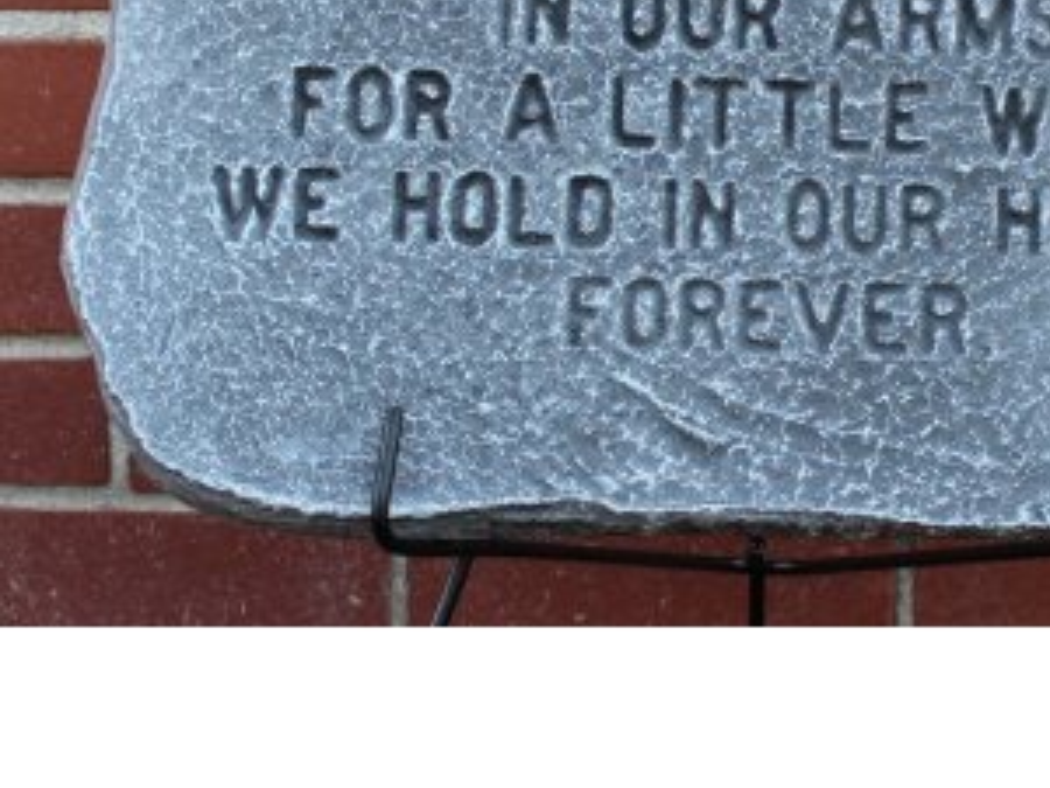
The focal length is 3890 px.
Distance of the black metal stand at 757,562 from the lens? About 1.42 m.
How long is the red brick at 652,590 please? About 0.19 m.
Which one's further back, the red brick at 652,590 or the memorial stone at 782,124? The red brick.
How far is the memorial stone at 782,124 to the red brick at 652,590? About 0.29 m.
